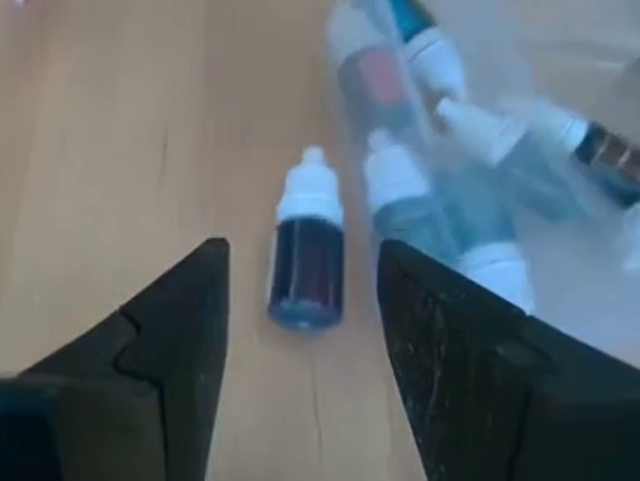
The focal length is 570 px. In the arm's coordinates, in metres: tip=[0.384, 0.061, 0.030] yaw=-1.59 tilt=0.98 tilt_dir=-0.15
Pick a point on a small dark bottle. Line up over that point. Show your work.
Small dark bottle: at (305, 242)
Where the gripper would land: (267, 343)
Error right in the image ~ 0.006 m
Error up in the image ~ 0.021 m
Image right, in the arm's axes = (cos(yaw), sin(yaw)) = (cos(-1.59), sin(-1.59)) = (-0.019, -1.000)
Image up, in the arm's axes = (-sin(yaw), cos(yaw)) = (1.000, -0.019)
Move = error right * image right + error up * image up = 0.006 * (-0.019, -1.000) + 0.021 * (1.000, -0.019) = (0.021, -0.006) m
Target = tip + move = (0.384, 0.061) + (0.021, -0.006) = (0.405, 0.055) m
Distance to move = sqrt(0.021**2 + (-0.006)**2) = 0.022 m
Already lined up (within 0.02 m)? 0.022 >= 0.02, so no
